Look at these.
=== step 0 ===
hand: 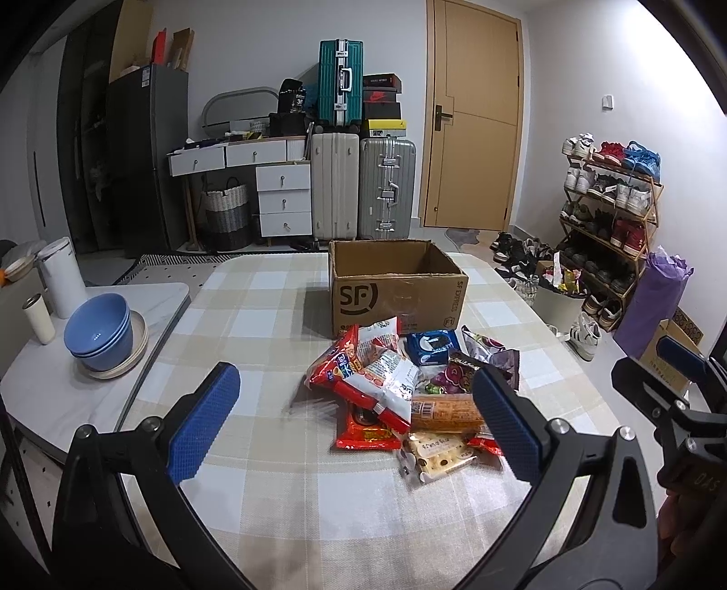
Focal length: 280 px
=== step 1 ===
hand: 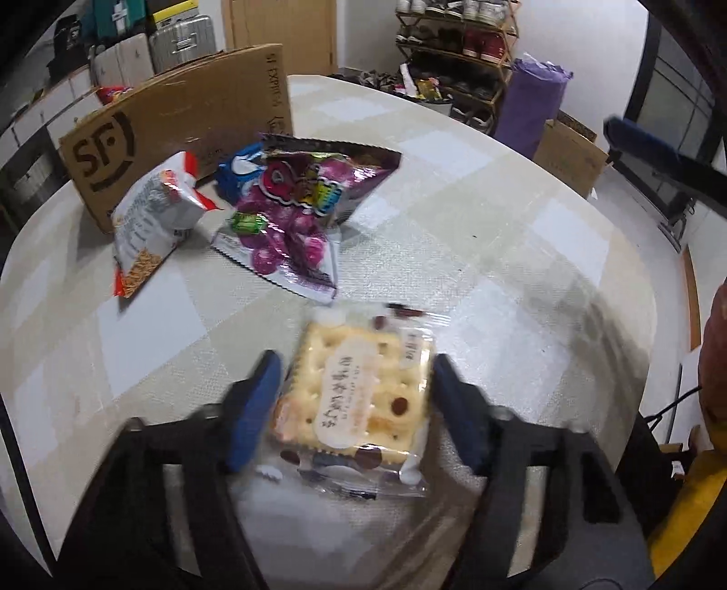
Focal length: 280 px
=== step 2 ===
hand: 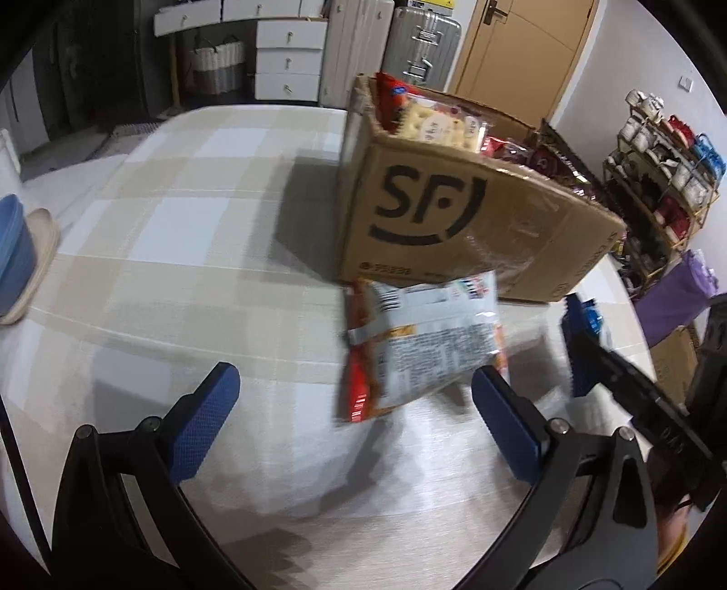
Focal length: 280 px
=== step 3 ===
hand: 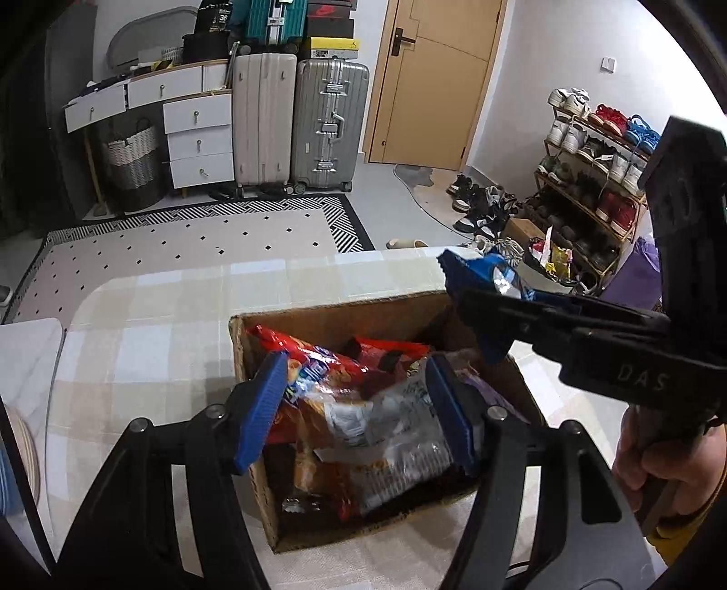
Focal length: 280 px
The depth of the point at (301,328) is 23.9 cm.
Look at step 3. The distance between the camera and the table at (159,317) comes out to 32.3 cm.
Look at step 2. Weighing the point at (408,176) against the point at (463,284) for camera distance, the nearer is the point at (408,176).
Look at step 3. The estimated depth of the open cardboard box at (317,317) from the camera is 23.7 cm.
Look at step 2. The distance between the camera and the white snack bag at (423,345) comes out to 14.6 cm.
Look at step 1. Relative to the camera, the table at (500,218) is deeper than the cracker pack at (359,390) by 11.2 cm.
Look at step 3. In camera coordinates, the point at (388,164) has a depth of 253.0 cm.
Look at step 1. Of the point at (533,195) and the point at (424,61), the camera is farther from the point at (424,61).
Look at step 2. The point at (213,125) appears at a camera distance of 36.0 cm.
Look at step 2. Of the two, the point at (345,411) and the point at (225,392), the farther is the point at (345,411).
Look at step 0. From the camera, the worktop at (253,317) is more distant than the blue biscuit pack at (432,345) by 10.0 cm.
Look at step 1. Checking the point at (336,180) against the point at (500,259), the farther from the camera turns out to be the point at (500,259).
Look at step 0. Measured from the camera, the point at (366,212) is 215.2 cm away.
